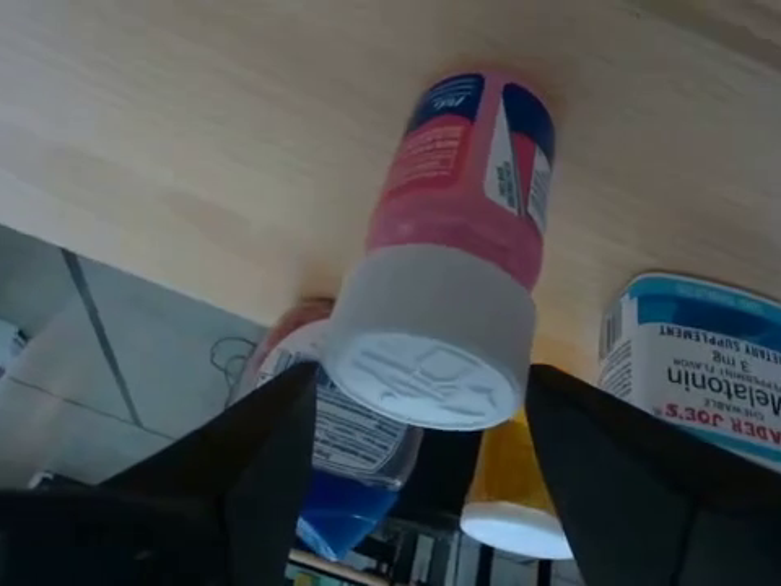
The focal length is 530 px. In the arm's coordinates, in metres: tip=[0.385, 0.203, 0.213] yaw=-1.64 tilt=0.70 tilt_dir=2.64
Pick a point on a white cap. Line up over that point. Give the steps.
White cap: pixel (431, 352)
Where the gripper would land: (432, 389)
Offset right in the image ≈ 0.000 m
Offset up in the image ≈ 0.027 m
Image right, in the arm's axes = (cos(yaw), sin(yaw)) = (cos(-1.64), sin(-1.64)) = (-0.069, -0.998)
Image up, in the arm's axes = (-sin(yaw), cos(yaw)) = (0.998, -0.069)
Move = offset right × image right + offset up × image up = 0.000 × (-0.069, -0.998) + 0.027 × (0.998, -0.069) = (0.027, -0.002) m
Target = tip + move = (0.385, 0.203) + (0.027, -0.002) = (0.412, 0.201) m
Length of the move = √(0.027² + (-0.002)²) = 0.027 m
Already lined up (within 0.02 m)? 0.027 ≥ 0.02, so no
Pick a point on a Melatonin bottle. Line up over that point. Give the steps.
Melatonin bottle: pixel (705, 375)
Where the gripper would land: (432, 389)
Offset right in the image ≈ 0.064 m
Offset up in the image ≈ -0.024 m, ignoring height (the point only appears above the landing spot because of the viewpoint)
Image right, in the arm's axes = (cos(yaw), sin(yaw)) = (cos(-1.64), sin(-1.64)) = (-0.069, -0.998)
Image up, in the arm's axes = (-sin(yaw), cos(yaw)) = (0.998, -0.069)
Move = offset right × image right + offset up × image up = 0.064 × (-0.069, -0.998) + (-0.024) × (0.998, -0.069) = (-0.028, -0.062) m
Target = tip + move = (0.385, 0.203) + (-0.028, -0.062) = (0.357, 0.141) m
Length of the move = √((-0.028)² + (-0.062)²) = 0.068 m
Already lined up (within 0.02 m)? 0.068 ≥ 0.02, so no
